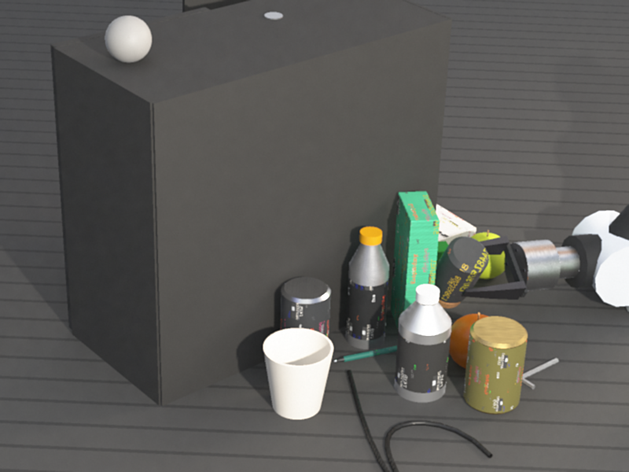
Query: What's the distance from my viewpoint to the jar seen at (x=459, y=269)? Answer in m.
Result: 1.89
Query: the depth at the cup seen at (x=297, y=382)? Answer in m.
Result: 1.75
Query: Tell me how far into the scene the can seen at (x=494, y=365) sits, measured from the camera. Answer in m.
Result: 1.77
Query: Out of the surface at (x=450, y=215) and the surface at (x=331, y=38), which is closer in?
Result: surface at (x=331, y=38)
Query: Distance between the cup seen at (x=297, y=382) and the can seen at (x=494, y=365) please
Answer in m.
Result: 0.25
Query: Which of the surface at (x=50, y=192) and the surface at (x=391, y=454) is at the greater distance from the camera?
Result: surface at (x=50, y=192)
Query: what depth is the bottle seen at (x=423, y=348) at
Answer in m.
Result: 1.78
